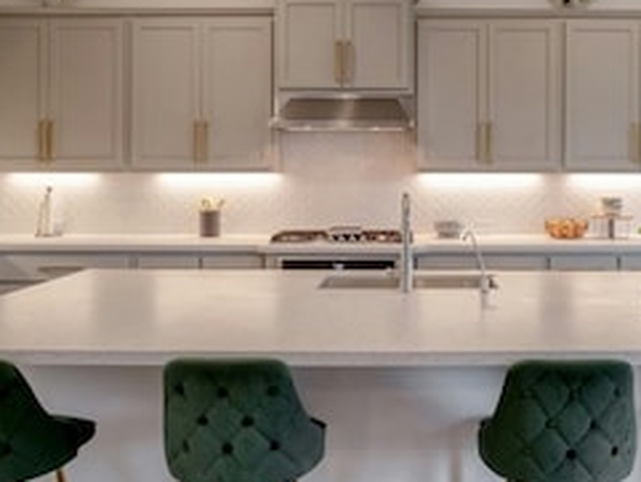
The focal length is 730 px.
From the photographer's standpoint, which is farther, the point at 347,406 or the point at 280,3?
the point at 280,3

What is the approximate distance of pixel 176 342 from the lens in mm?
2063

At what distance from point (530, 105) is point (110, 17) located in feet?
9.43

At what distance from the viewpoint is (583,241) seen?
4.58 m

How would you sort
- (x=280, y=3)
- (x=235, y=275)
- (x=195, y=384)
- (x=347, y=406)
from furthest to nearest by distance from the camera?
(x=280, y=3)
(x=235, y=275)
(x=347, y=406)
(x=195, y=384)

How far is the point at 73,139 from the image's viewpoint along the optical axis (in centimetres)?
510

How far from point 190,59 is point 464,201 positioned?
210 cm

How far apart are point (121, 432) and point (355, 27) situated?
2964 millimetres

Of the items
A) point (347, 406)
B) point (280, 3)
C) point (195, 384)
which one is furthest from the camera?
point (280, 3)

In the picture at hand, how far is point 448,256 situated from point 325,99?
1.32m

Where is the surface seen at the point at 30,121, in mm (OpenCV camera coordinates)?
(-1883, -826, 5129)

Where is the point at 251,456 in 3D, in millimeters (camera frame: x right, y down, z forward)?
(-155, 530, 1949)

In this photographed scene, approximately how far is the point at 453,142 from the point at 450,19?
0.82 m

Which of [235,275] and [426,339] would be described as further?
[235,275]

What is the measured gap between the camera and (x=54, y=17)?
5.04m

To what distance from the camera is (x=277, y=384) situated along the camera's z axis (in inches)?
75.2

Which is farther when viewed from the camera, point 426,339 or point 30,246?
point 30,246

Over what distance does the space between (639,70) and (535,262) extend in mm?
1498

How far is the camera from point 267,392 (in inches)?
75.3

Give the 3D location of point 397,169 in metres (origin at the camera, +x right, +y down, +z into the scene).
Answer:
(0.57, -0.52, 5.12)

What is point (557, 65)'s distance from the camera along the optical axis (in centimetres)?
467

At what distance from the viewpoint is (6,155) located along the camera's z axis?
16.9ft

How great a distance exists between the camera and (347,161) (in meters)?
5.15
